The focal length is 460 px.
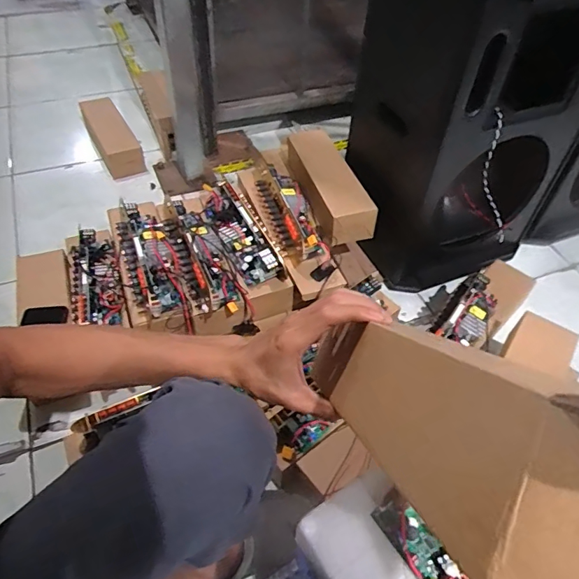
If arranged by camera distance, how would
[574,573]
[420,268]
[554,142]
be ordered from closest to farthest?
[574,573] → [554,142] → [420,268]

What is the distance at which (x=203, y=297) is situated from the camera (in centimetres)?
74.9

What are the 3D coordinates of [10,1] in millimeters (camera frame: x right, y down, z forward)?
(-1182, -1220, 1934)

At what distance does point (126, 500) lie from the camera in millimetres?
276

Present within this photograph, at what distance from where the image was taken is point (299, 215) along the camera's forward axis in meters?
0.905

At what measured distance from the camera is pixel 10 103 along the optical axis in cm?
135.4

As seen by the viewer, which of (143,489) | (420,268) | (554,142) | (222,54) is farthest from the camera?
(222,54)

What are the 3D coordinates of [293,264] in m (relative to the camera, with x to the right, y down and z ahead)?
(0.007, -0.046, 0.845)

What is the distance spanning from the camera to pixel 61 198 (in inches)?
45.39

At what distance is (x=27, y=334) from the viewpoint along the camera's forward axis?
1.382 ft

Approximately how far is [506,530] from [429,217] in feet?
2.553

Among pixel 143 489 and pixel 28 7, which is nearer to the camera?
pixel 143 489

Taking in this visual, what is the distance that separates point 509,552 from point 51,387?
1.326 feet

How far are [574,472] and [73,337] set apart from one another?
1.311 ft

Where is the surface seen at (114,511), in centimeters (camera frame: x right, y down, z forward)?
(-10.7, 13.6, 27.9)

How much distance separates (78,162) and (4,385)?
0.962 metres

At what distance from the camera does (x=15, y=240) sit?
1.052m

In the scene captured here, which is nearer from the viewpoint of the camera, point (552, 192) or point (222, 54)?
point (552, 192)

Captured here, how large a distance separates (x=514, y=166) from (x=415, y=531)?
710 millimetres

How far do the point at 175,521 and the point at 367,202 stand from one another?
71.5cm

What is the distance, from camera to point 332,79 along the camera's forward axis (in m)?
1.400

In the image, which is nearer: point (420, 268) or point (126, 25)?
point (420, 268)

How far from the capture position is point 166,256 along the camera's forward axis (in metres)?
0.810
